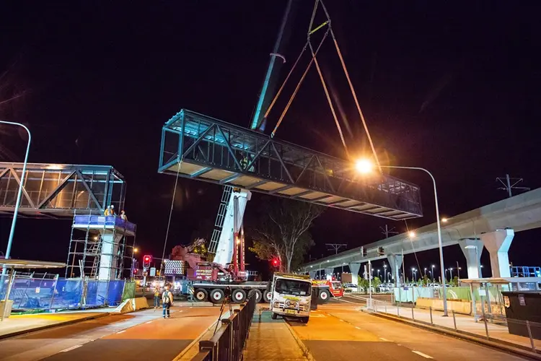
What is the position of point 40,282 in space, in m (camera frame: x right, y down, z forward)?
(-13.58, 6.01, 23.53)

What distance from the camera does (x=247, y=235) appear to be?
57312 millimetres

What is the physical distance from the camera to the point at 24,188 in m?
36.3

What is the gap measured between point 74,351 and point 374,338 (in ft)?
33.7

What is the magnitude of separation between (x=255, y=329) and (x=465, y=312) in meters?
18.1

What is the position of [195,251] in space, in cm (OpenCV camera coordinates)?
(-1220, 1161, 6525)

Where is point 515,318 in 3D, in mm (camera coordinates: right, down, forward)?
(10157, 5699, 16562)

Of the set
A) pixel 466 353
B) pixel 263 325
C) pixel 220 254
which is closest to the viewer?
pixel 466 353

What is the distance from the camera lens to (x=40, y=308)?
23922mm

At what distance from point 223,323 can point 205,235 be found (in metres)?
69.5

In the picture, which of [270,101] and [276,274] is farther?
[270,101]

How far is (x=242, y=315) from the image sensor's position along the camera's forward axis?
1089 cm

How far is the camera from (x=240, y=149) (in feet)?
73.0

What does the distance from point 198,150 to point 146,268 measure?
54.9ft

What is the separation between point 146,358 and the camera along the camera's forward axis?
1038cm

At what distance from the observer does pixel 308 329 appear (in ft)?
57.8

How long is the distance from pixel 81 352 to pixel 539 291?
18898 mm

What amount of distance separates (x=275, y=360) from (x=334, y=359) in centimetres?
208

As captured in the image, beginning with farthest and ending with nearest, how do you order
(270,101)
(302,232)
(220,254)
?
(302,232) > (220,254) > (270,101)

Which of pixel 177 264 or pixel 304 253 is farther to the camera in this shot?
pixel 304 253

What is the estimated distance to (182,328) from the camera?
1717 centimetres

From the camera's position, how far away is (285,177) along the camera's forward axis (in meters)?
23.5

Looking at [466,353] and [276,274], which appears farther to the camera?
[276,274]
